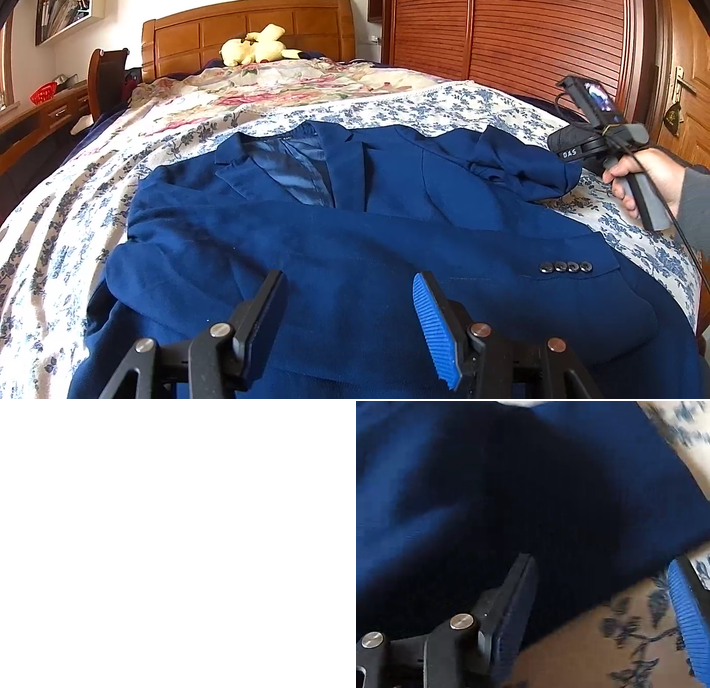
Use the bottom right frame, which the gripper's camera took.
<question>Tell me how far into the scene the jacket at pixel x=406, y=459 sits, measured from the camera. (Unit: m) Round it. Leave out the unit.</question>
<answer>0.13</answer>
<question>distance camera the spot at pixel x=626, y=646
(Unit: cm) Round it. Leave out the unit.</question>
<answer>14</answer>
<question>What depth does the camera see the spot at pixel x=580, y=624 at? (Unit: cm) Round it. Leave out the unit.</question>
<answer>15</answer>
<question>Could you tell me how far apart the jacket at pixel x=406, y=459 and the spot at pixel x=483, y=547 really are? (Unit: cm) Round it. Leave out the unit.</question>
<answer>5</answer>
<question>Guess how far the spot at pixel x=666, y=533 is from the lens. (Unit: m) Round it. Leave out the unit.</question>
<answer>0.15</answer>
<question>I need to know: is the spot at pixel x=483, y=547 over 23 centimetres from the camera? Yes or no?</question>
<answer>No</answer>
